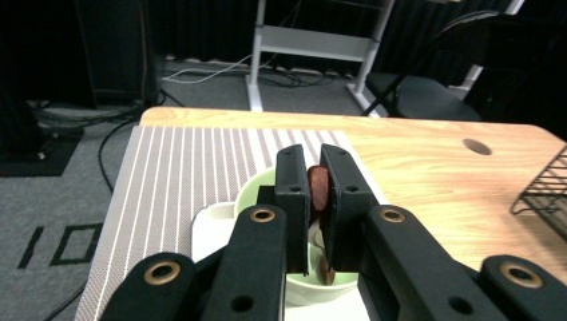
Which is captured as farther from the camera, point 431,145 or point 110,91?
point 110,91

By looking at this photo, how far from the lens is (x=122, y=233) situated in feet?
0.859

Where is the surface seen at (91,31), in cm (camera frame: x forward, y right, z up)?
(119.1, -79.5, 53.6)

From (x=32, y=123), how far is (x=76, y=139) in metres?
0.165

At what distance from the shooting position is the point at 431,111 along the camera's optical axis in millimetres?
1006

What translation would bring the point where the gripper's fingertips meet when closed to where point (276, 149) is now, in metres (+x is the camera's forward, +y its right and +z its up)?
(0.287, -0.020, 0.024)

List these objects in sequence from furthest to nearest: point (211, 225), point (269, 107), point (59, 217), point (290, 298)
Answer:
1. point (269, 107)
2. point (59, 217)
3. point (211, 225)
4. point (290, 298)

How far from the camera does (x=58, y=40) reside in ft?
3.777

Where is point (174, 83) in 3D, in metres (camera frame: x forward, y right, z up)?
(1.779, -0.670, 0.475)

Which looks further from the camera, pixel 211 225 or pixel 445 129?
pixel 445 129

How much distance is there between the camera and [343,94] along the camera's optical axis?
205.9 cm

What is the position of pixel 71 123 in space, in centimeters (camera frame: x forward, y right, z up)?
(126.2, -93.0, 16.3)

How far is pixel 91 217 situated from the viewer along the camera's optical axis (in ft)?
3.169

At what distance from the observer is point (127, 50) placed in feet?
4.117

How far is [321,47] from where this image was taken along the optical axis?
1815 mm

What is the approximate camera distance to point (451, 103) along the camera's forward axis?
1.101 metres

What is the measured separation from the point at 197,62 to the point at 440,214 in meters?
2.032

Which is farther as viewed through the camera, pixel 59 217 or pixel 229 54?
pixel 229 54

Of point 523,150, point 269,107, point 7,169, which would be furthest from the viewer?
point 269,107

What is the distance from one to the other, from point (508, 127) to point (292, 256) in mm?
701

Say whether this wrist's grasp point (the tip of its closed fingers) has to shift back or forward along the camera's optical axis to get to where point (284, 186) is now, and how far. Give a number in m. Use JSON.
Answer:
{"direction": "back", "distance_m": 0.033}

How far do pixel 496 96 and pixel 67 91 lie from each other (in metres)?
1.778

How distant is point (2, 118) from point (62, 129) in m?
0.248

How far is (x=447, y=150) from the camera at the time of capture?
0.481m

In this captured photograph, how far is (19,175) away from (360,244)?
136.8 centimetres

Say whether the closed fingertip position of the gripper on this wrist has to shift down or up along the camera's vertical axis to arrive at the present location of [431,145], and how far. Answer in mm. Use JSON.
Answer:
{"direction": "up", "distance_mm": 34}

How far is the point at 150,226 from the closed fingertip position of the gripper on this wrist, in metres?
0.216
